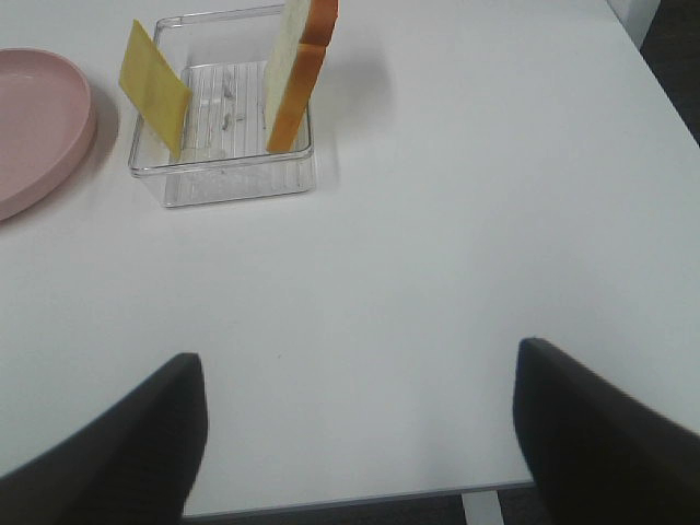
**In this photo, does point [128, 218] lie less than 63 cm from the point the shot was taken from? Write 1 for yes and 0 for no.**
1

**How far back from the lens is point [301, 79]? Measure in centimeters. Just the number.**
39.1

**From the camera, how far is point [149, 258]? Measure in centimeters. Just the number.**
40.5

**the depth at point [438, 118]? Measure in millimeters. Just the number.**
467

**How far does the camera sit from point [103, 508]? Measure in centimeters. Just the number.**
7.5

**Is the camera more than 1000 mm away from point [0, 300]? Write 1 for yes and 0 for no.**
0

